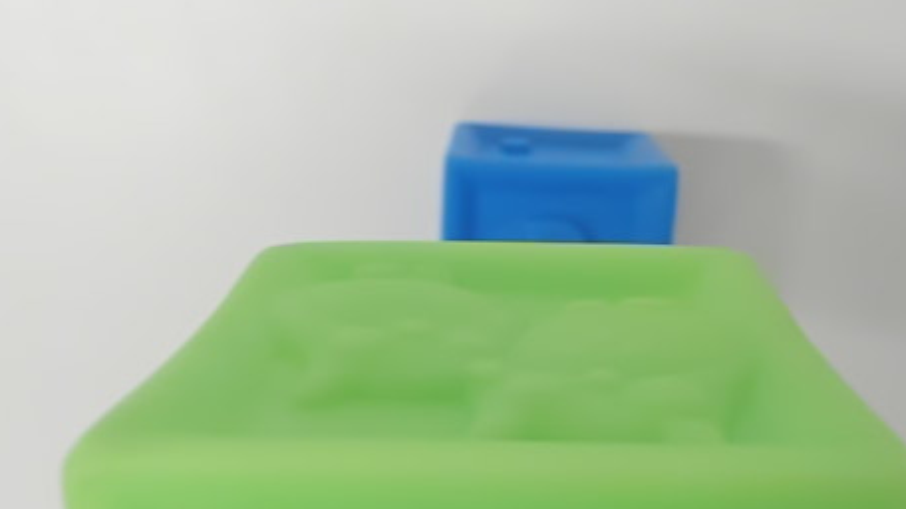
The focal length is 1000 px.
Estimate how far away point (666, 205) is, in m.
0.23
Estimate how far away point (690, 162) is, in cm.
27.8
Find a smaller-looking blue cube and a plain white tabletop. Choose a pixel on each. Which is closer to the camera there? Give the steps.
Smaller-looking blue cube: at (559, 183), depth: about 22.9 cm
Plain white tabletop: at (106, 100), depth: about 27.3 cm
Depths: 22.9 < 27.3
Answer: smaller-looking blue cube
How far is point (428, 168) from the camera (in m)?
0.28
